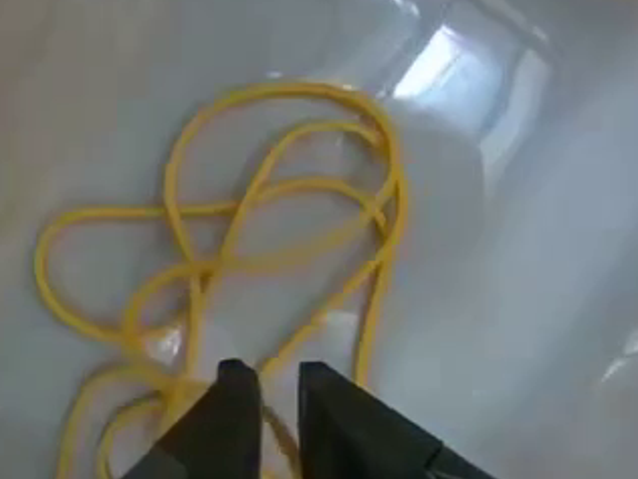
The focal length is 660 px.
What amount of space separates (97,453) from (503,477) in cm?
9.6

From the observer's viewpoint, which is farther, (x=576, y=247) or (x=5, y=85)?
(x=576, y=247)

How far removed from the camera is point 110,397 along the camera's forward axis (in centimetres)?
13.6

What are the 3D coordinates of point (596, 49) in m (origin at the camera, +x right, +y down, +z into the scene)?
(0.055, -0.038, 0.142)

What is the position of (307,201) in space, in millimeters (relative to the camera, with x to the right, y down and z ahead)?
(-3, -8, 137)

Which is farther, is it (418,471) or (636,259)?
(636,259)

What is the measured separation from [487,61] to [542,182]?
0.093 ft

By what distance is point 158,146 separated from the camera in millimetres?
129

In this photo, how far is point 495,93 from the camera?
14.1cm

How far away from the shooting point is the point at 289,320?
142 millimetres

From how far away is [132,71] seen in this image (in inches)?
4.91

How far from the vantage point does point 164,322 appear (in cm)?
13.6

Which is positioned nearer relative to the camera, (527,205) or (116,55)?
(116,55)

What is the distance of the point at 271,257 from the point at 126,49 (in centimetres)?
5.1

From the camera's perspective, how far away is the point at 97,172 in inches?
5.01

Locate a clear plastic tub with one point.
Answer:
(538,148)

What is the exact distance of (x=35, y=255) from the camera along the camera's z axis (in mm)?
127

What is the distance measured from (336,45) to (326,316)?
56mm
